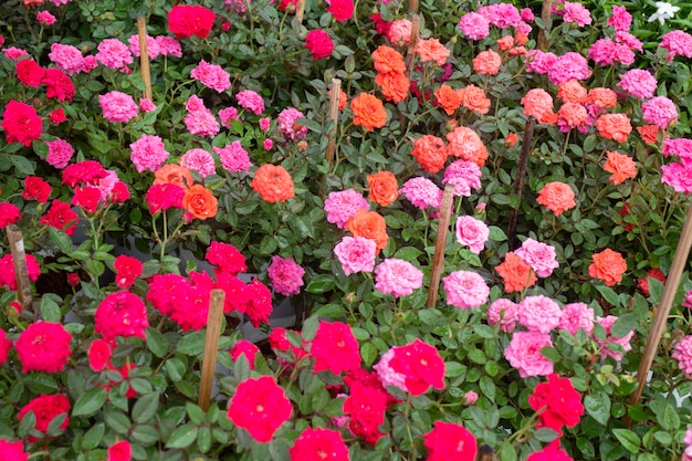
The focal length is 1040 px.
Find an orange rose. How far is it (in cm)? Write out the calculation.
Location: (369, 227)
Endpoints: (353, 216), (387, 239)
Apparent size = sqrt((387 - 353)^2 + (239 - 216)^2) = 41 px
True size: about 4.4 cm
Distance = focal length * true size / apparent size = 1040 * 4.4 / 41 = 111.6 cm
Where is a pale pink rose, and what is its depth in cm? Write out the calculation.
Location: (528, 353)
Endpoints: (515, 332), (543, 375)
Apparent size = sqrt((543 - 515)^2 + (375 - 332)^2) = 51 px
True size: about 5.0 cm
Distance = focal length * true size / apparent size = 1040 * 5.0 / 51 = 102.0 cm
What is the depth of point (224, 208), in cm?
120.6
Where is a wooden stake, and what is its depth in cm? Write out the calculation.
Location: (521, 178)
Endpoints: (510, 249), (531, 117)
Apparent size = sqrt((531 - 510)^2 + (249 - 117)^2) = 134 px
True size: about 17.1 cm
Distance = focal length * true size / apparent size = 1040 * 17.1 / 134 = 132.7 cm
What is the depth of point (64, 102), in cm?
129.4
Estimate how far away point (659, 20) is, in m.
1.647
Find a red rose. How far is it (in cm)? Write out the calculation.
Location: (46, 411)
Endpoints: (20, 420), (69, 401)
Apparent size = sqrt((69 - 20)^2 + (420 - 401)^2) = 53 px
True size: about 4.4 cm
Distance = focal length * true size / apparent size = 1040 * 4.4 / 53 = 86.3 cm
